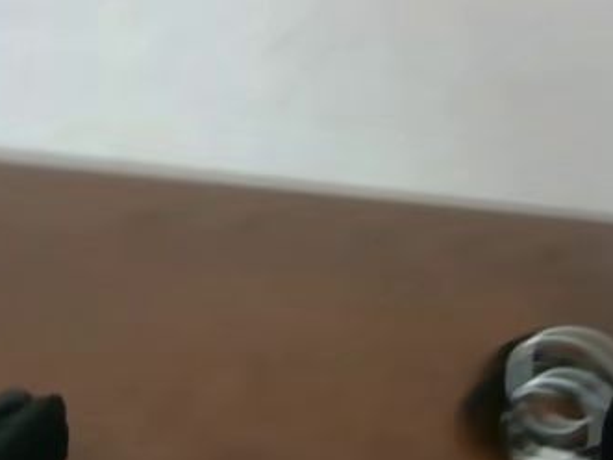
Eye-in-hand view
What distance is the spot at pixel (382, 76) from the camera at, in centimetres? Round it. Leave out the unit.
60
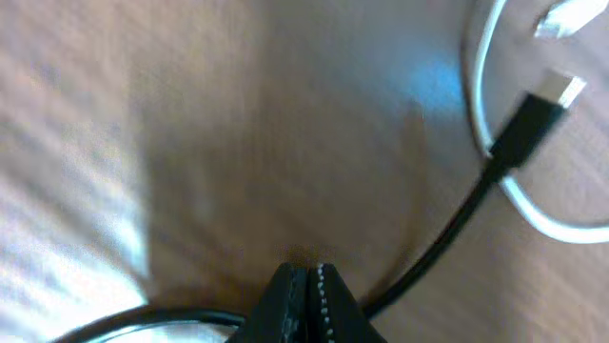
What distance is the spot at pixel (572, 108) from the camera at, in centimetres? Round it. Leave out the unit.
12
